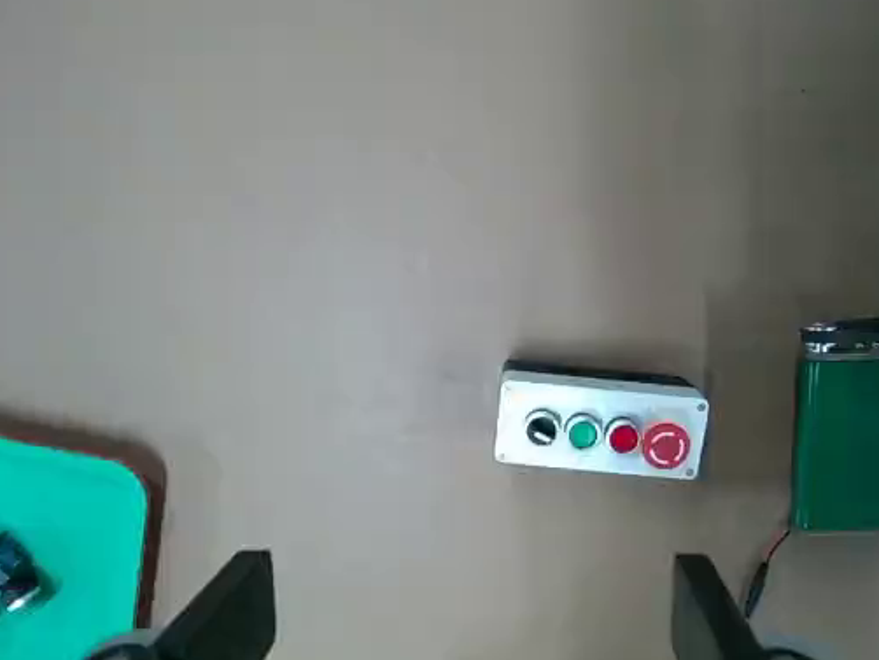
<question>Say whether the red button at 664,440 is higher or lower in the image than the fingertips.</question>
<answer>higher</answer>
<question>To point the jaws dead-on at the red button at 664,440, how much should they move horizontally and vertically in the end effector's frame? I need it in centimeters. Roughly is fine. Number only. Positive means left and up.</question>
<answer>[-12, -7]</answer>
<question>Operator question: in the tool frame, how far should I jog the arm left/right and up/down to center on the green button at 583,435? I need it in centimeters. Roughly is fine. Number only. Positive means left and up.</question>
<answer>[-6, -7]</answer>
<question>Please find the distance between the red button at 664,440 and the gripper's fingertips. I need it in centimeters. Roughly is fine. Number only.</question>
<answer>41</answer>
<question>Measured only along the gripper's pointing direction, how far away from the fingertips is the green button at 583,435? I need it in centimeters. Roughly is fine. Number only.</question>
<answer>39</answer>
